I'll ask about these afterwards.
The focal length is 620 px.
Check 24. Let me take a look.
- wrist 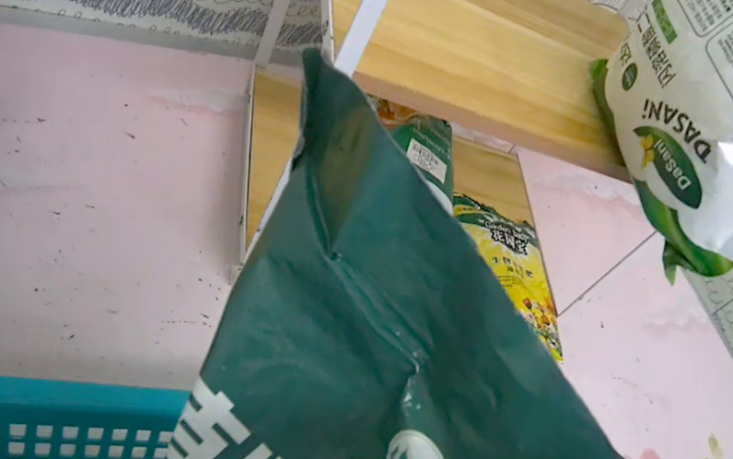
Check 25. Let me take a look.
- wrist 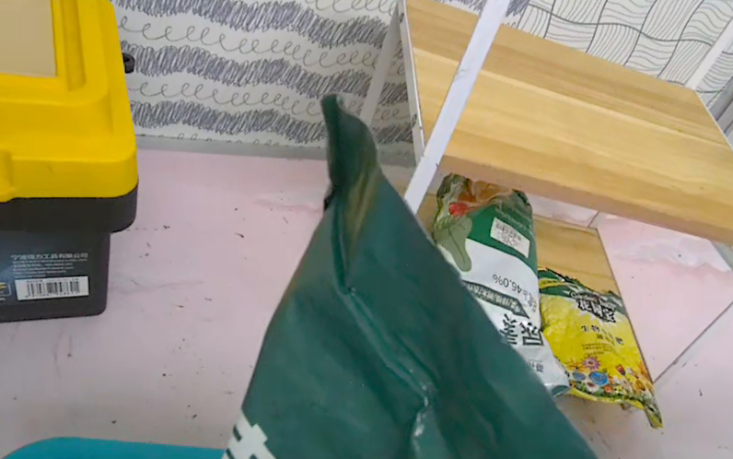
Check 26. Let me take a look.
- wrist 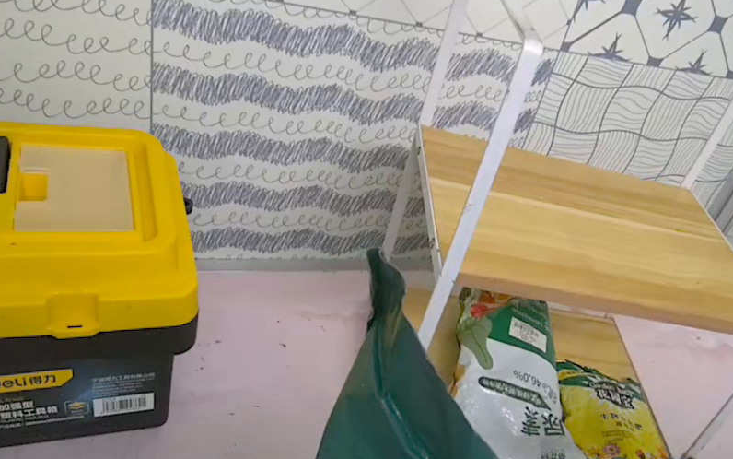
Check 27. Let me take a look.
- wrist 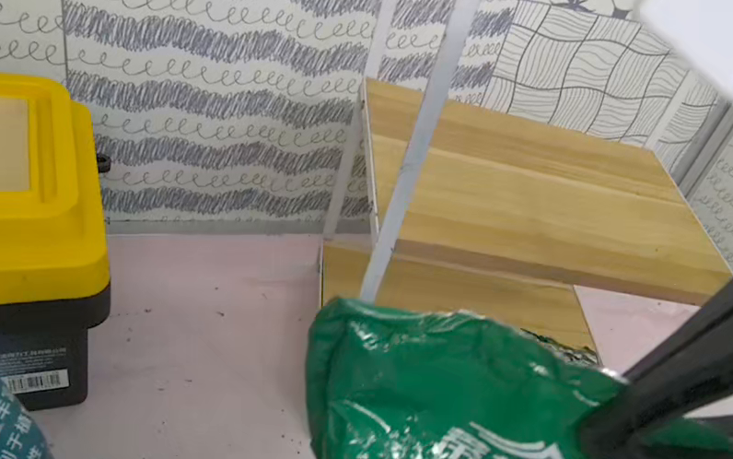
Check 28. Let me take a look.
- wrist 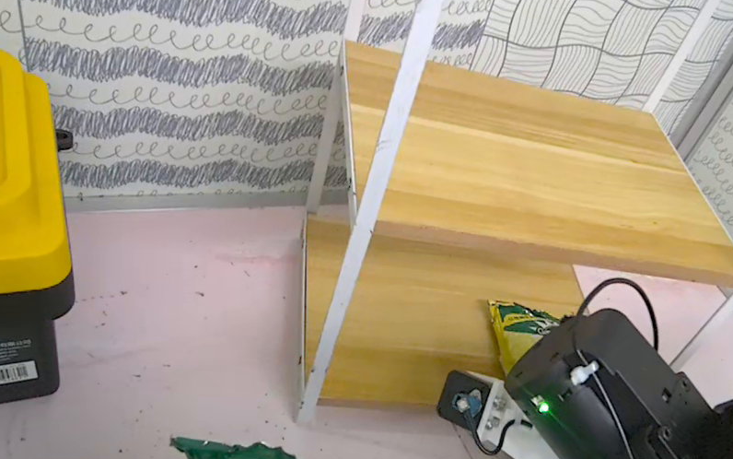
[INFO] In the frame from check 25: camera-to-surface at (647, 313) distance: 666 mm.
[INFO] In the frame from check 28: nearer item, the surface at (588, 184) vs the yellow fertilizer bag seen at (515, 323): The surface at (588, 184).
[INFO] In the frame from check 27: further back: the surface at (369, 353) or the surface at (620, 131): The surface at (620, 131).
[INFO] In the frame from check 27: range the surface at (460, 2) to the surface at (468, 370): 189 mm.
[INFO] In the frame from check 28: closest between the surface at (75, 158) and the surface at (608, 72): The surface at (75, 158).
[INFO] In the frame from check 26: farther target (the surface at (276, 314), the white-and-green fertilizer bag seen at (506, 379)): The surface at (276, 314).
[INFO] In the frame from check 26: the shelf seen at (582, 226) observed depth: 507 mm.
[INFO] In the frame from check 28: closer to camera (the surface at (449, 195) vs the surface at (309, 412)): The surface at (449, 195).
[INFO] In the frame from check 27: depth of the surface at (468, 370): 169 mm.
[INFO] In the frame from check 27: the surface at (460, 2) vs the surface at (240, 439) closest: The surface at (460, 2).
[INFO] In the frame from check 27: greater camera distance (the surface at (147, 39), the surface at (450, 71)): The surface at (147, 39).
